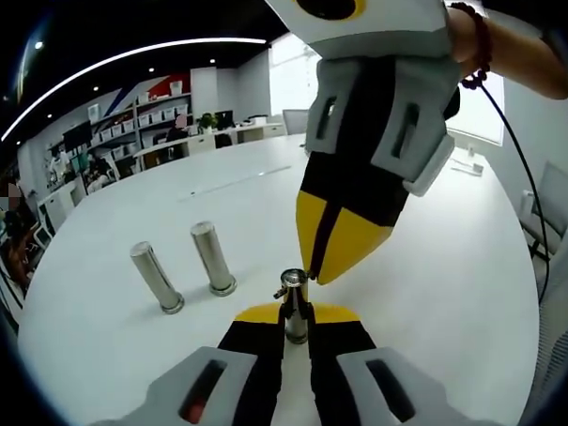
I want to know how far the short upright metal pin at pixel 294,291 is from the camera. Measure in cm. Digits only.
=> 9
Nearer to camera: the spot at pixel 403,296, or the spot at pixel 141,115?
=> spot at pixel 403,296
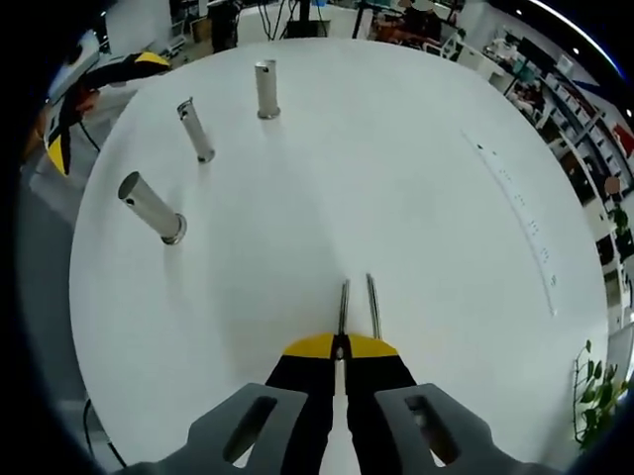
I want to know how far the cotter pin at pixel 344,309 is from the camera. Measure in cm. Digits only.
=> 13
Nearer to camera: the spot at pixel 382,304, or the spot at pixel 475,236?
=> spot at pixel 382,304
